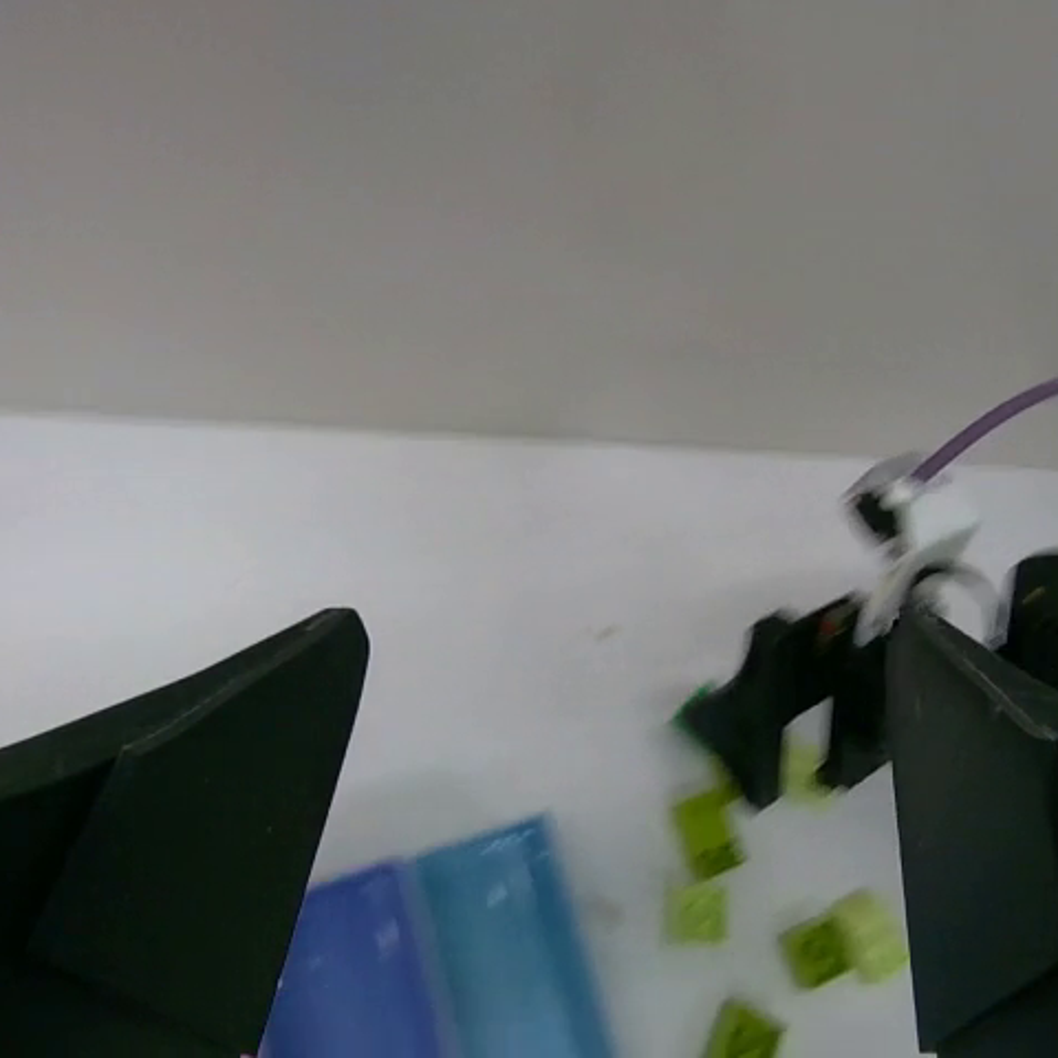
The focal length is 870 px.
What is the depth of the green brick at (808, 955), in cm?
53.0
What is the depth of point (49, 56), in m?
0.302
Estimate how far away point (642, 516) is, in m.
0.629
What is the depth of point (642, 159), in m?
0.387
